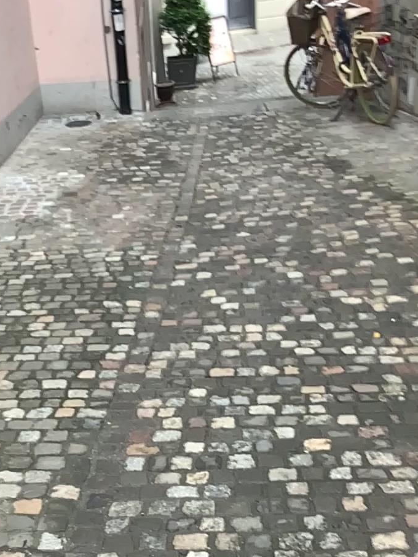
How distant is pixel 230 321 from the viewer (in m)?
4.46

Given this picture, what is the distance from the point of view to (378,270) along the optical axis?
5.08 m

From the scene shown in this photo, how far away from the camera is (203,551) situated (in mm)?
2722

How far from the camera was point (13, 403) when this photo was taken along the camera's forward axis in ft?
12.0

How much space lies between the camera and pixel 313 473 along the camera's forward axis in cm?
314

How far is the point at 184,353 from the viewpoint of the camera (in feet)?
13.5

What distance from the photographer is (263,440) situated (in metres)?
3.36

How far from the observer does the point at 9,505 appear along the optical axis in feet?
9.72

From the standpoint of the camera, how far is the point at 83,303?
4.79 metres
